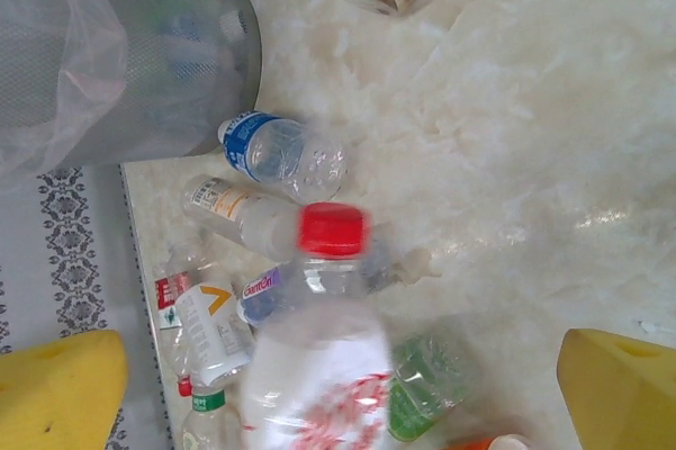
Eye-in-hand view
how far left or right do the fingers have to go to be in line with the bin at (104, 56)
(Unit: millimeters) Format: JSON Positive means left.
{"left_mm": 177}
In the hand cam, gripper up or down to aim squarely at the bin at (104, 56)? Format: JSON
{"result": "up"}
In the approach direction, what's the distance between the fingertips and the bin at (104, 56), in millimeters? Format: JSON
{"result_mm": 271}
